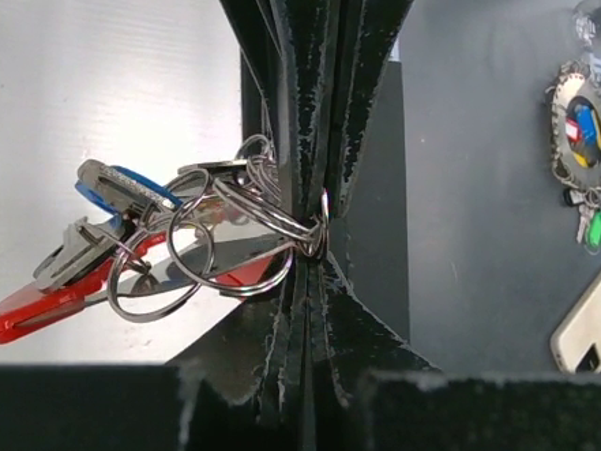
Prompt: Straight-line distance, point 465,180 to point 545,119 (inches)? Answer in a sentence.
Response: It comes to 6.3 in.

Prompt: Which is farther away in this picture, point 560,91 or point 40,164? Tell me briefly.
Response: Probably point 560,91.

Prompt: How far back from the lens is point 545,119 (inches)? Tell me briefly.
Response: Depth: 25.1 in.

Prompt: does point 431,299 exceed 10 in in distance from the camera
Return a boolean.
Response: True

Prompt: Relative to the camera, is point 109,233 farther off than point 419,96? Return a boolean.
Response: False

